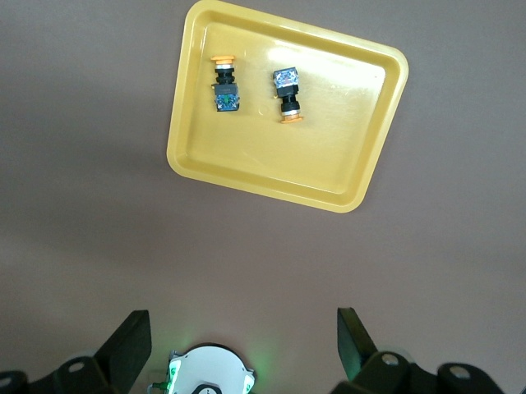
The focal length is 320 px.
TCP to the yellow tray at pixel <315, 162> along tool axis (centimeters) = 39
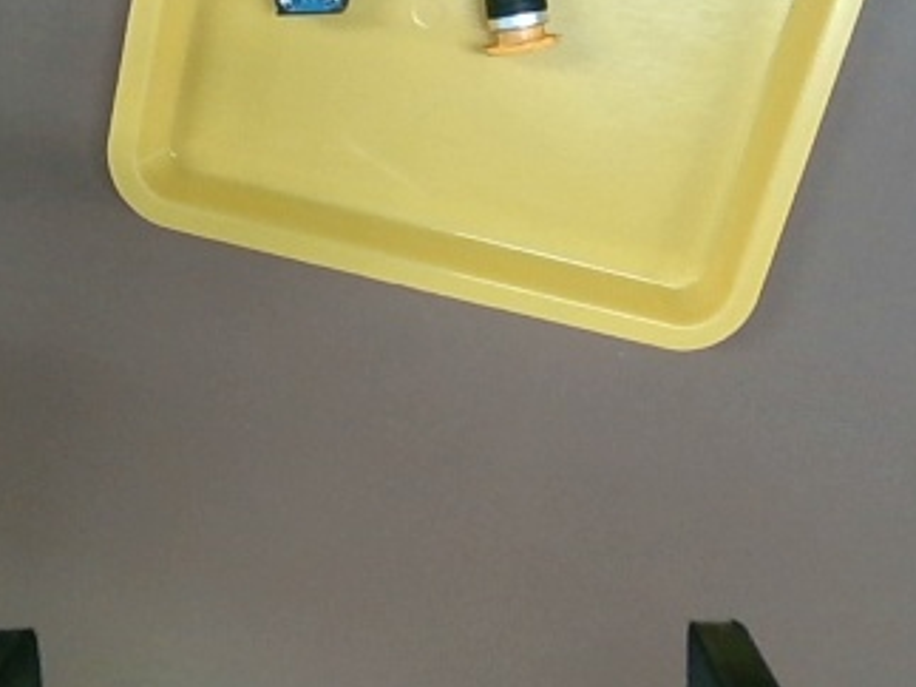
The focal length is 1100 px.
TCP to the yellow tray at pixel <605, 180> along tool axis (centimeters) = 41
